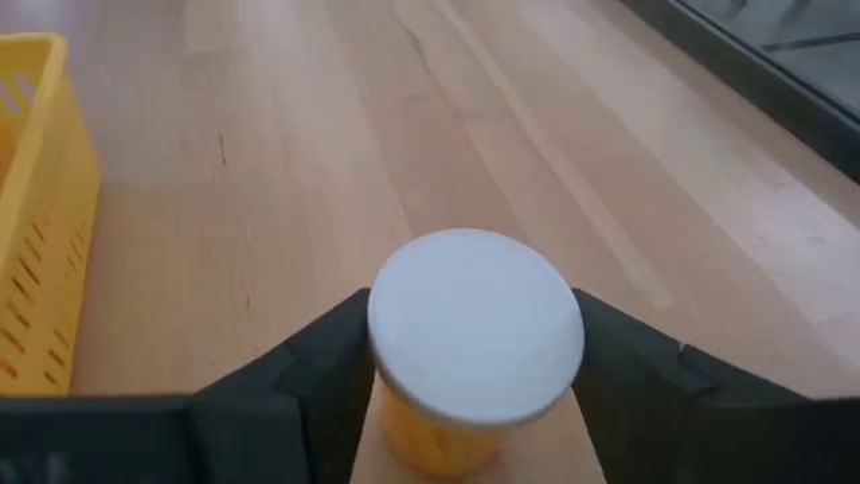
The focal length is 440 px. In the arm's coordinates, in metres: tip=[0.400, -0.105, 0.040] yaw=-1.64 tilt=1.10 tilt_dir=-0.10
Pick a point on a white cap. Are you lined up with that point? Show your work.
White cap: at (476, 317)
Spot straight below the gripper: (470, 314)
Error right in the image ≈ -0.002 m
Error up in the image ≈ -0.012 m
Image right, in the arm's axes = (cos(yaw), sin(yaw)) = (cos(-1.64), sin(-1.64)) = (-0.069, -0.998)
Image up, in the arm's axes = (-sin(yaw), cos(yaw)) = (0.998, -0.069)
Move = error right × image right + error up × image up = -0.002 × (-0.069, -0.998) + (-0.012) × (0.998, -0.069) = (-0.012, 0.003) m
Goal = tip + move = (0.400, -0.105) + (-0.012, 0.003) = (0.388, -0.102) m
Distance to move = √((-0.012)² + 0.003²) = 0.012 m
Lined up (within 0.02 m)? 0.012 < 0.02, so yes
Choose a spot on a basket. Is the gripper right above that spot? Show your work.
Basket: at (49, 166)
Spot straight below the gripper: (470, 314)
Error right in the image ≈ -0.124 m
Error up in the image ≈ 0.043 m
Image right, in the arm's axes = (cos(yaw), sin(yaw)) = (cos(-1.64), sin(-1.64)) = (-0.069, -0.998)
Image up, in the arm's axes = (-sin(yaw), cos(yaw)) = (0.998, -0.069)
Move = error right × image right + error up × image up = -0.124 × (-0.069, -0.998) + 0.043 × (0.998, -0.069) = (0.051, 0.121) m
Goal = tip + move = (0.400, -0.105) + (0.051, 0.121) = (0.451, 0.016) m
Distance to move = √(0.051² + 0.121²) = 0.131 m
Lined up (within 0.02 m)? 0.131 ≥ 0.02, so no
